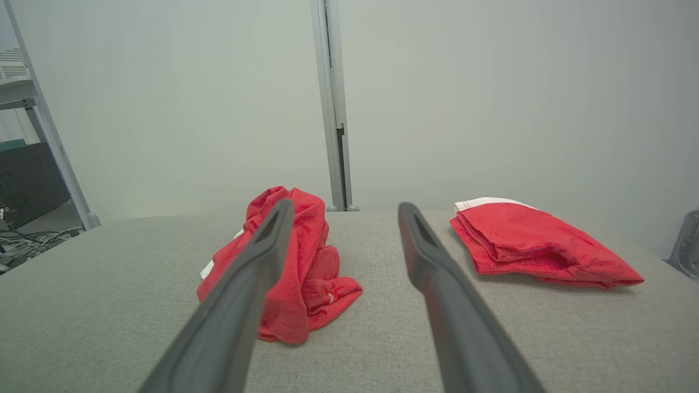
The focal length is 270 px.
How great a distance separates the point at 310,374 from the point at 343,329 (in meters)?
0.050

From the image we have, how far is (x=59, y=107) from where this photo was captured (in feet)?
2.831

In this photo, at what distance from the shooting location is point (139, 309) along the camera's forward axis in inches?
12.13

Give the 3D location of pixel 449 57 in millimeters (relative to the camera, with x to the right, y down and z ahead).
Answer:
(260, -345, 668)

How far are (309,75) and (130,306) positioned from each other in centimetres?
64.4

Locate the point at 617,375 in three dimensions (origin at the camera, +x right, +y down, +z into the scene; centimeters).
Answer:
(22.3, 15.2, 20.0)

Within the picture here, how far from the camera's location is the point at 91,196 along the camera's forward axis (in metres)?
0.986

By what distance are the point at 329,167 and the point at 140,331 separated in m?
0.613

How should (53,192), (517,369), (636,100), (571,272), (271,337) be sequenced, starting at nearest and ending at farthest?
(517,369) < (271,337) < (571,272) < (636,100) < (53,192)

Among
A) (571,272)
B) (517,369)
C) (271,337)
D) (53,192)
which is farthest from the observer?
(53,192)

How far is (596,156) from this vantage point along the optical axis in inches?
27.54

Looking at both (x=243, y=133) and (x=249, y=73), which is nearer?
(x=249, y=73)

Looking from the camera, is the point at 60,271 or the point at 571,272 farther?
the point at 60,271

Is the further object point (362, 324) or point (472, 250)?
point (472, 250)

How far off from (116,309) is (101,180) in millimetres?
916

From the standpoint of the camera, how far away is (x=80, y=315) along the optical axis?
0.307 meters

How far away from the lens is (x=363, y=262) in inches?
14.09

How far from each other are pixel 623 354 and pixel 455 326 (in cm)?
28.9

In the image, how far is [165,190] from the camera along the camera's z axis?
0.930 m

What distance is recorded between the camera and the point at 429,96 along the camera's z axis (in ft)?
2.327

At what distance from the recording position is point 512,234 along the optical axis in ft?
1.044

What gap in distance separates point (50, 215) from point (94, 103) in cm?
158.2

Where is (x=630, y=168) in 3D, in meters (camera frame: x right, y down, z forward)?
(0.785, -0.065, 0.695)
